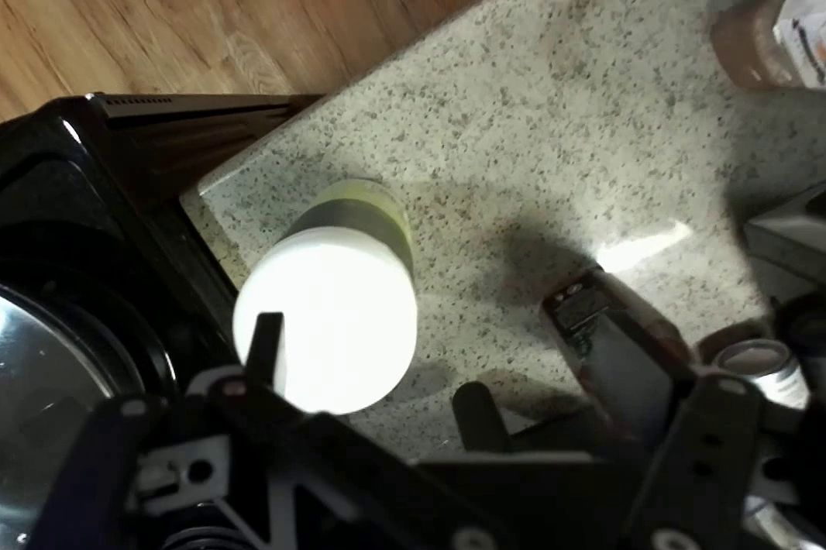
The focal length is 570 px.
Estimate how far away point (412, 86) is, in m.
0.42
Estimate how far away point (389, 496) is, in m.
0.08
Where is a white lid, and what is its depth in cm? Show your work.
Location: (334, 317)
Edge pixels: (265, 257), (398, 381)
Size in the image = sqrt((398 - 265)**2 + (381 - 257)**2) = 182 px
Actual size ~ 8.3 cm
Distance = focal length * actual size / size in the image = 570 * 8.3 / 182 = 26.0 cm
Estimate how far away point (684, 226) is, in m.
0.43
